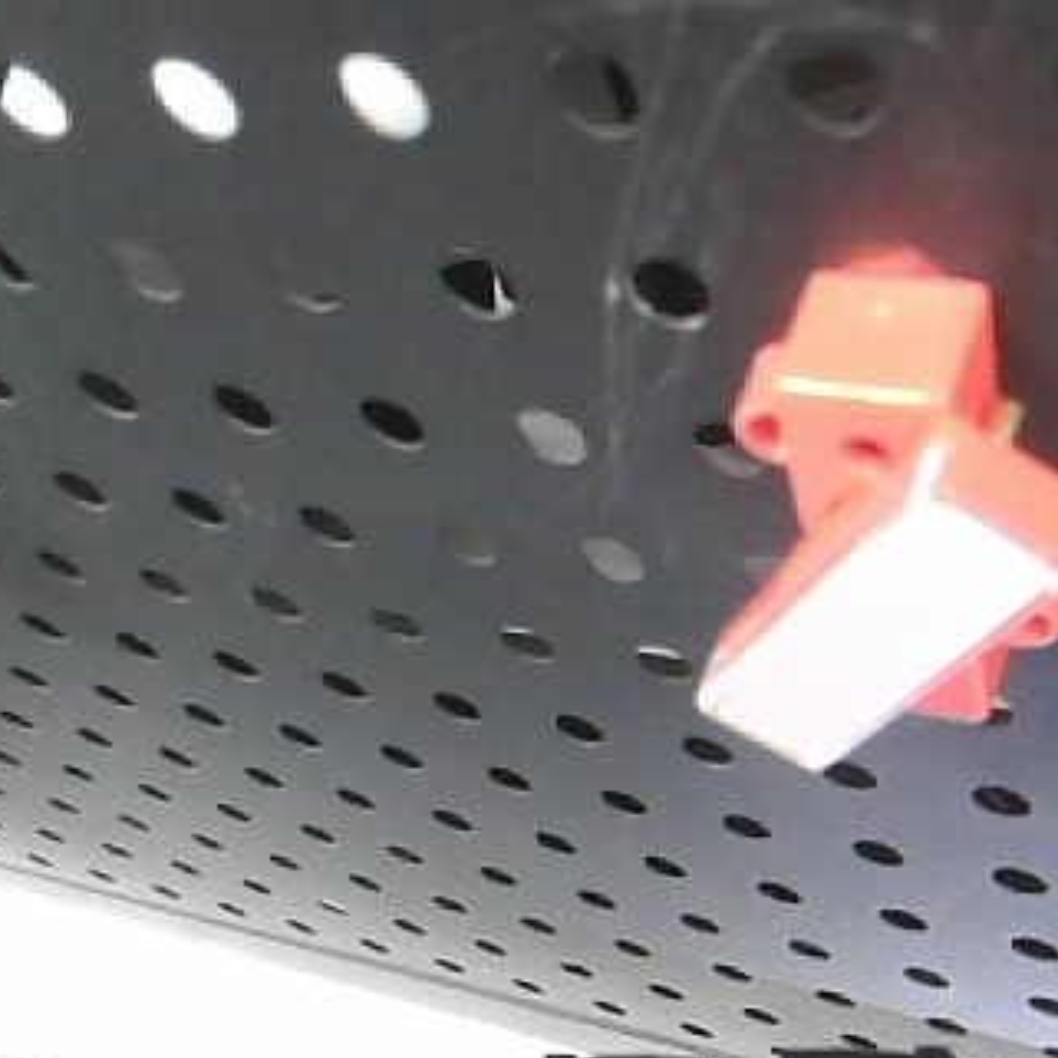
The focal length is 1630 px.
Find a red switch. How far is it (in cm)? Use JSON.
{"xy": [931, 568], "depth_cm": 11.9}
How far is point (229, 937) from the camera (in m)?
0.35
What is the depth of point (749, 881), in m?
0.23
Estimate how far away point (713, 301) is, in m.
0.14
